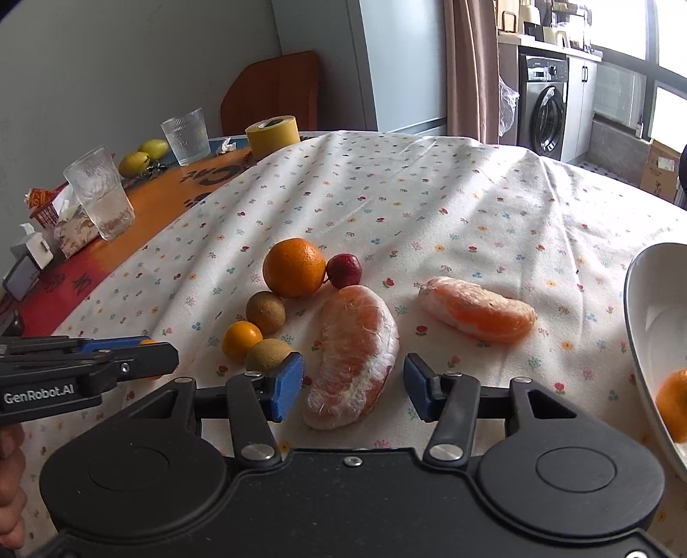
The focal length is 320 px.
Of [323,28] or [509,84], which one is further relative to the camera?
[509,84]

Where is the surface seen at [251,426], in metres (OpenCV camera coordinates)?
(-0.023, 0.033, 0.066)

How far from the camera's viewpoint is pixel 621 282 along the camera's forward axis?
18.4 cm

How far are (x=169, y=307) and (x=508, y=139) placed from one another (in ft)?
5.11

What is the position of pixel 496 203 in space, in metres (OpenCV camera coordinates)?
(0.136, -0.076, 0.277)

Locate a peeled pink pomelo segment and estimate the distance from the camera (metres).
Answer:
(352, 356), 0.162 metres

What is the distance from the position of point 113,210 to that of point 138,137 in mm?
852

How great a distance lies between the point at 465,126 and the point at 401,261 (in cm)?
104.5

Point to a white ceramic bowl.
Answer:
(644, 326)

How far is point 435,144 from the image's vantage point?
408mm

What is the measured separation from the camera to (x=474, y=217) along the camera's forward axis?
0.869 feet

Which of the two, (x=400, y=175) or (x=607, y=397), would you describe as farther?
(x=400, y=175)

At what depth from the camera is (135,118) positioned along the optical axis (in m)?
0.86

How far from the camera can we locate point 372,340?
0.16m

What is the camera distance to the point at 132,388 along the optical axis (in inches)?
6.50

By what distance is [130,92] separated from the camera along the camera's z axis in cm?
79.0

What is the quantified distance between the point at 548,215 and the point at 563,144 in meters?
1.99

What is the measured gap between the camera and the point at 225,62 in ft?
3.12

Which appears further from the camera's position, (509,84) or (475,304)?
(509,84)
